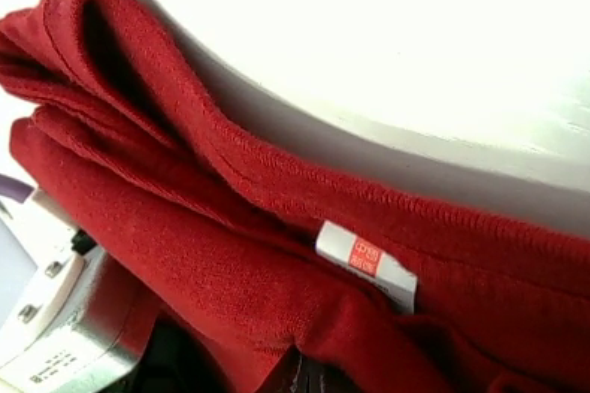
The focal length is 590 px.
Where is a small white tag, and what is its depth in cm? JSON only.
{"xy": [350, 251], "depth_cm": 12.6}
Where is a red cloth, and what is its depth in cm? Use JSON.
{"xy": [548, 342], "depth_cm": 10.0}
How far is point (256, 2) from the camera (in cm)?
10.3
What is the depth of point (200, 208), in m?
0.145
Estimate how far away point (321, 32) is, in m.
0.096
